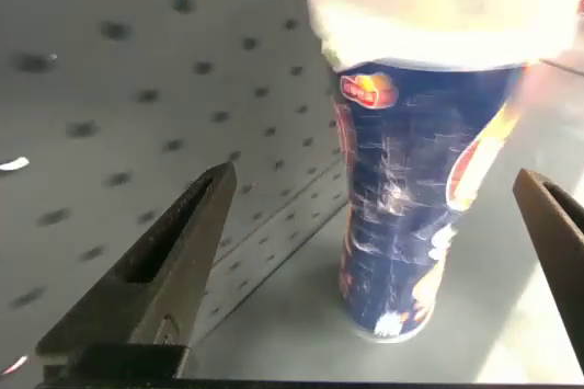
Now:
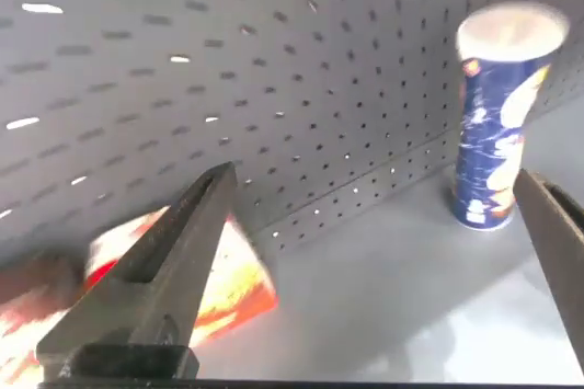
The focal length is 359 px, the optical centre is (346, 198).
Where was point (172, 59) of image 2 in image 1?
out of view
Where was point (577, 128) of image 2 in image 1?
hidden
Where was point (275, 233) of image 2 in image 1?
out of view
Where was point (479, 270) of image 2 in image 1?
out of view
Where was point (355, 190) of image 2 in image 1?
hidden
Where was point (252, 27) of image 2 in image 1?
out of view
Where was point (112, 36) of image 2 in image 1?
out of view
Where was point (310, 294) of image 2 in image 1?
out of view
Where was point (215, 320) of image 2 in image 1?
out of view
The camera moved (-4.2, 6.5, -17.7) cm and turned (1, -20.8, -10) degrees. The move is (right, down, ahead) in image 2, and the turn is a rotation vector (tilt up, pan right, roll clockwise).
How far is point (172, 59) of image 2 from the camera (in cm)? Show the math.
Same point in image 1: out of view, so can't triangulate
Depth ≈ 23.2 cm
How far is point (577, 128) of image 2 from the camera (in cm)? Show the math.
Same point in image 1: hidden, so can't triangulate
Depth ≈ 47.8 cm
